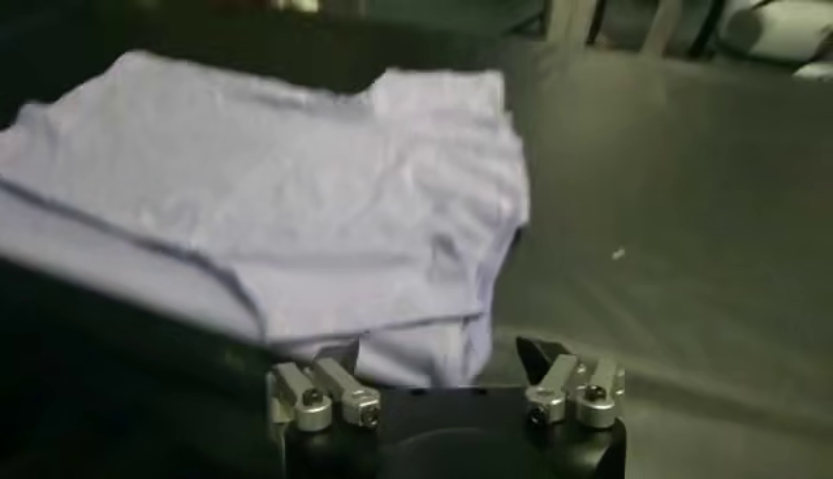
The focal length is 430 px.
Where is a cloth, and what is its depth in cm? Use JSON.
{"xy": [342, 202], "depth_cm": 44.0}
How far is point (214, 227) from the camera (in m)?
0.416
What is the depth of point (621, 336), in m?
0.342
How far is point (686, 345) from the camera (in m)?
0.337
